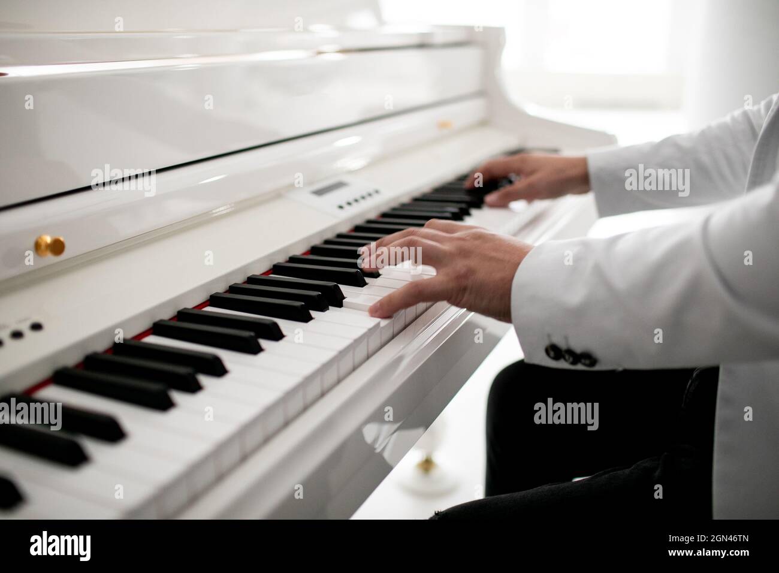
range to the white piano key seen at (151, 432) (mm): 605
